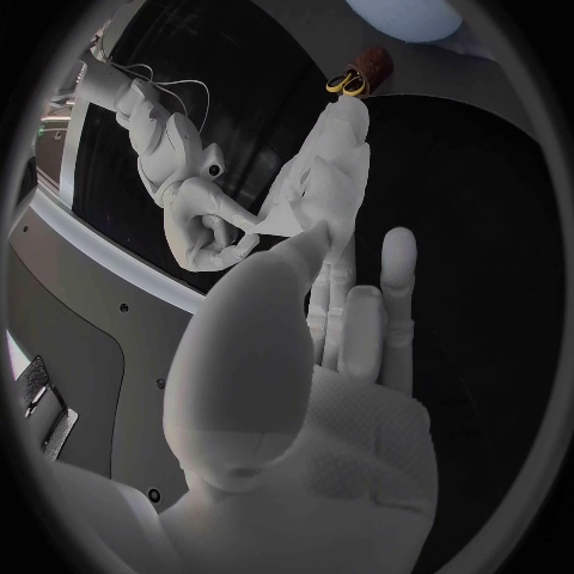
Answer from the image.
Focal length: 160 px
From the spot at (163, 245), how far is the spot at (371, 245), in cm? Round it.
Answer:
148
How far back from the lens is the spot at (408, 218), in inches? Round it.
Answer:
19
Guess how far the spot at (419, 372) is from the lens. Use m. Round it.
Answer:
0.39
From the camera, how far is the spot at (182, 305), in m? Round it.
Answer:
1.21
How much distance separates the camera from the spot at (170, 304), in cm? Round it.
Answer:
114
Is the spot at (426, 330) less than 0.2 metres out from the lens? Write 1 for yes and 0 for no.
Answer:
0
